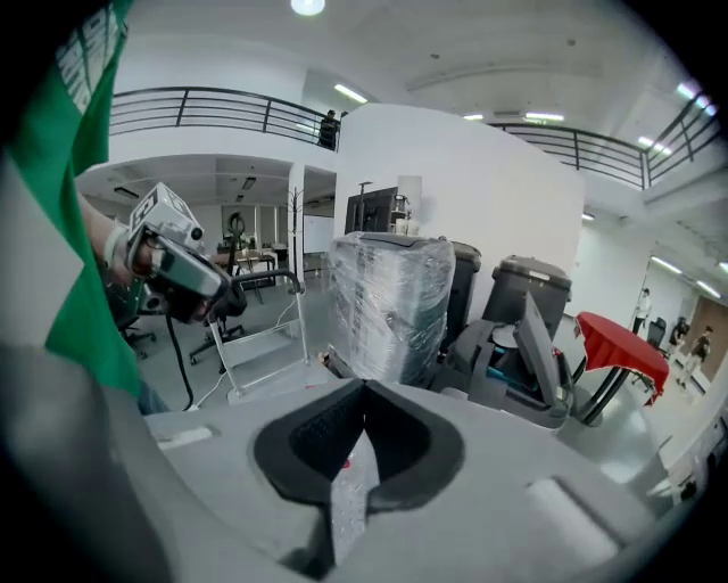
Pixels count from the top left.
What's the camera depth reading for point [214, 319]?
About 2.1 ft
How far into the scene is point [415, 211], counting from the camera?
About 6.2 ft
For this image, determine the depth of point [290, 145].
About 7.9 ft
